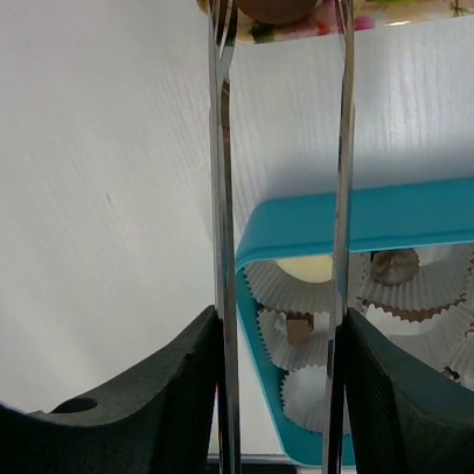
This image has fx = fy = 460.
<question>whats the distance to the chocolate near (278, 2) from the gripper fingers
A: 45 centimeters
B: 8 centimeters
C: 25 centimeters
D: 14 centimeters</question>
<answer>D</answer>
